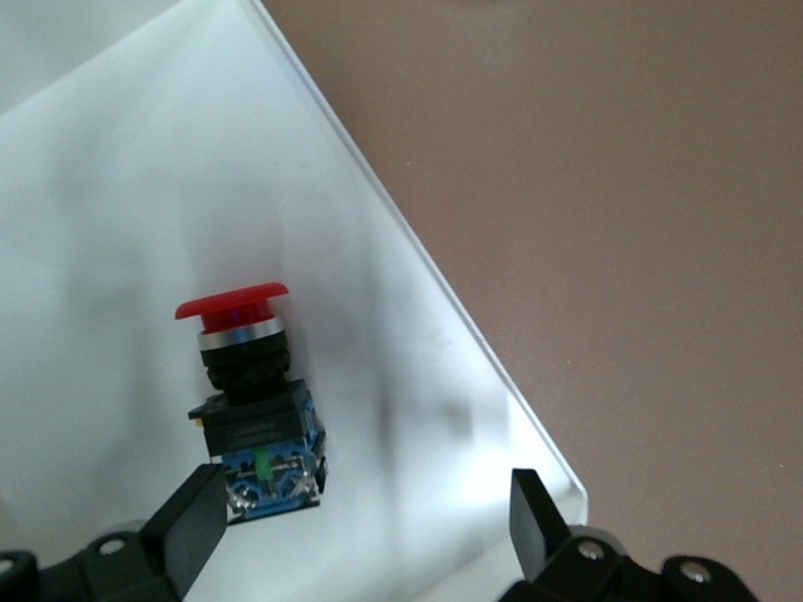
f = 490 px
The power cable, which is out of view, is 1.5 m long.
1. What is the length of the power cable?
The power cable is 1.5 m long.
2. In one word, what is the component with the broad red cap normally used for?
Stopping
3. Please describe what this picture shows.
A push-button switch with a red top, a black middle and a blue lower section lies on a glossy white surface between two black gripper fingers, with a plain brown surface beyond.
4. Must the jaws be moved left so they line up with the button located at (x=245, y=403)? Yes or no?
Yes
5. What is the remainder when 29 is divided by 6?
The remainder is five
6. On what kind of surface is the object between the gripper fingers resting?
A glossy white surface
